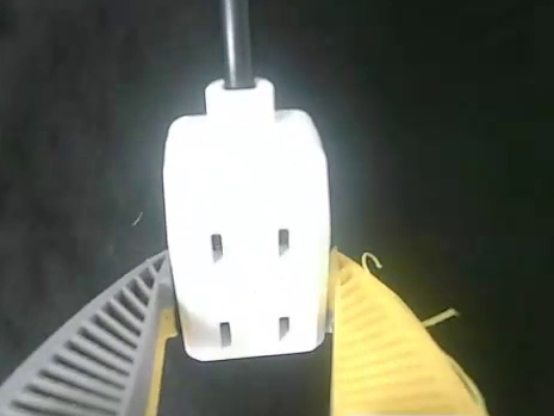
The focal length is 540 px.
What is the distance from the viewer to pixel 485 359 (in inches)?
8.03

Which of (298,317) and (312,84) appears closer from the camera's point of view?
(298,317)

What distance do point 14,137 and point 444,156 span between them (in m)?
0.141

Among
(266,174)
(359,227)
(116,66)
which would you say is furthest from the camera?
(359,227)

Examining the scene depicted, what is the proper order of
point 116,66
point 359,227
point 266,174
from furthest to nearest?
point 359,227 → point 116,66 → point 266,174

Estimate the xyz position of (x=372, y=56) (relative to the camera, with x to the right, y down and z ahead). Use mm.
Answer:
(30, -48, 173)

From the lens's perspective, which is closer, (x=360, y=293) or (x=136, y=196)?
(x=360, y=293)

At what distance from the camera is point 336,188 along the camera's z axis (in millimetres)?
184

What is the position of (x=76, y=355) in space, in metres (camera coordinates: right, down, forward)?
(-0.034, 0.025, 0.091)

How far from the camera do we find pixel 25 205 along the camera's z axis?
0.176 metres

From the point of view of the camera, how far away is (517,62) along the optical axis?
17.7 centimetres

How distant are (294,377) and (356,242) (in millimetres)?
55

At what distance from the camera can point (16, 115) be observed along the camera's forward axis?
0.553 ft

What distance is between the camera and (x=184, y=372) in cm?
19.6

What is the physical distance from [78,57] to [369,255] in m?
0.116

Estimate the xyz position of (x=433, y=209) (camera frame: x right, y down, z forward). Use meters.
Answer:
(0.053, 0.000, 0.188)

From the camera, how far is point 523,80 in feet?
0.586

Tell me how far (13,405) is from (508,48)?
168mm

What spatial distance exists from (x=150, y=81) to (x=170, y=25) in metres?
0.018

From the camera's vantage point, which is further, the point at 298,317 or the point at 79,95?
the point at 79,95

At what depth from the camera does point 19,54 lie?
16.4 centimetres

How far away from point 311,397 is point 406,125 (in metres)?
0.103

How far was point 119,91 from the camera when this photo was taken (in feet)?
0.556
